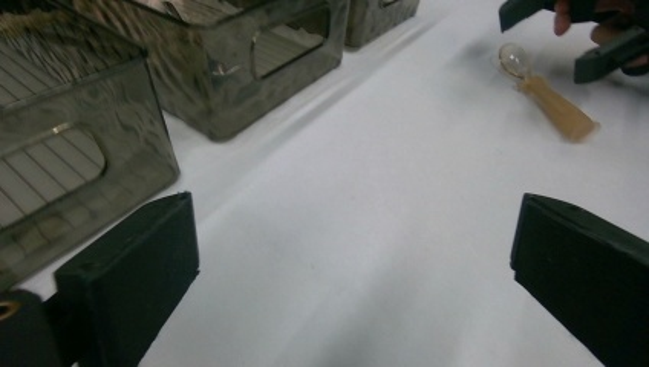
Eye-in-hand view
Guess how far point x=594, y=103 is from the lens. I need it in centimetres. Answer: approximately 30.1 centimetres
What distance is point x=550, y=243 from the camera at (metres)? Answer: approximately 0.075 metres
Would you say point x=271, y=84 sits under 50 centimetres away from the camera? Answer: yes
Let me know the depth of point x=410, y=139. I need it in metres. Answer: approximately 0.243 metres
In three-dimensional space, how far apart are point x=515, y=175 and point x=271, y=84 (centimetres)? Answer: approximately 17.9 centimetres
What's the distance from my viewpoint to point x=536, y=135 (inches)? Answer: approximately 10.3 inches
